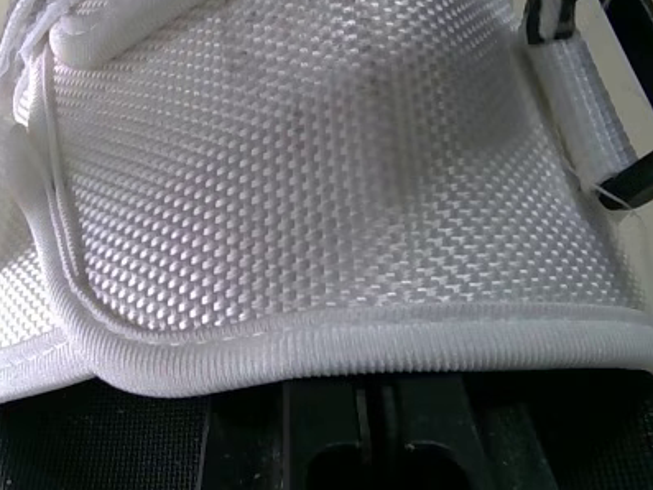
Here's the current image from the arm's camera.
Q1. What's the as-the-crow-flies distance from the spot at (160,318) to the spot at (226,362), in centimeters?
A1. 1.0

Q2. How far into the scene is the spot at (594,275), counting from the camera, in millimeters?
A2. 75

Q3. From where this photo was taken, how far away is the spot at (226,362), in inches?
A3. 2.6

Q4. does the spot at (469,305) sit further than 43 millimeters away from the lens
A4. yes

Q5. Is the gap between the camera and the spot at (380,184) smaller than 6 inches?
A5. yes

